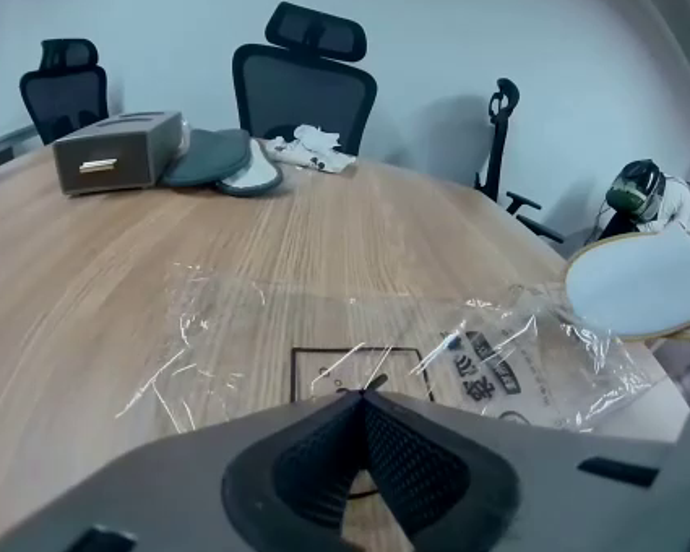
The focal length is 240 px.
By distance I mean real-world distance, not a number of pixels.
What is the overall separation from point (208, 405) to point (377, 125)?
1447mm

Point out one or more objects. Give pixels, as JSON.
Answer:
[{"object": "bag", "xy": [499, 357]}, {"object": "slipper", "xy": [669, 289]}]

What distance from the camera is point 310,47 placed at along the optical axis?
679 mm

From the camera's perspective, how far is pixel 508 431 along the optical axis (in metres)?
0.064

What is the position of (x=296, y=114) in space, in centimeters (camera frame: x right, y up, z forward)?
(-17.5, 56.8, 76.6)

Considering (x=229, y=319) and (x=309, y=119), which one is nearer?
(x=229, y=319)

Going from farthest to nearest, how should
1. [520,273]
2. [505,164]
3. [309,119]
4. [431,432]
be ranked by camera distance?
[505,164] → [309,119] → [520,273] → [431,432]

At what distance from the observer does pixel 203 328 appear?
4.97 inches

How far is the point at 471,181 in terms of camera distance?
1.406 metres

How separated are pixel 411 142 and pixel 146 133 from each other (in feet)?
4.470

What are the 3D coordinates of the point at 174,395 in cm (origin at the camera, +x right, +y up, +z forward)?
(-7.8, -5.5, 9.4)

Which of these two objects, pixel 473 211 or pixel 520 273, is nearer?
pixel 520 273

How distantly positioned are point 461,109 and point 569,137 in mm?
886

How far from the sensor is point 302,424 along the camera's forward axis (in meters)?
0.082

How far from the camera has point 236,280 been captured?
0.162 meters

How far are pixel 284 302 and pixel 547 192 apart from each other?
210.0 cm

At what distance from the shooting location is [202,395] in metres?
0.098

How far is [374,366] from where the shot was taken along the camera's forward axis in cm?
13.2
